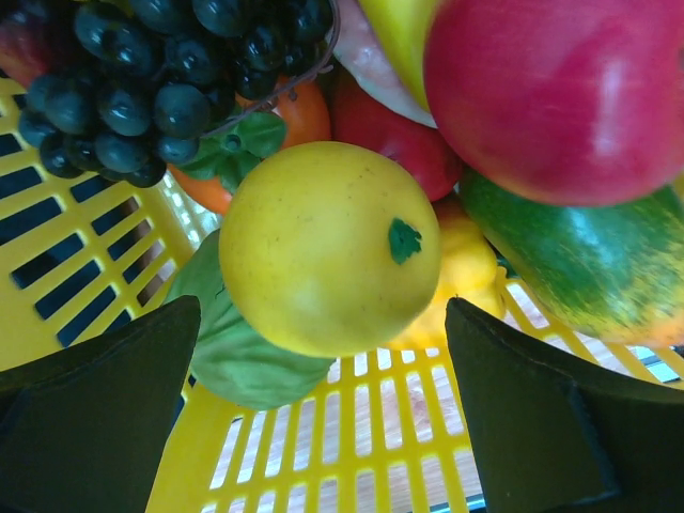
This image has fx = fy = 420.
additional distance the spot at pixel (481, 179) beyond the spot at pixel (412, 67) - 0.022 m
sensor-to-spot at pixel (373, 64) distance - 0.171 m
the spot at pixel (361, 255) camera range - 0.125 m
the spot at pixel (266, 137) camera distance - 0.179 m
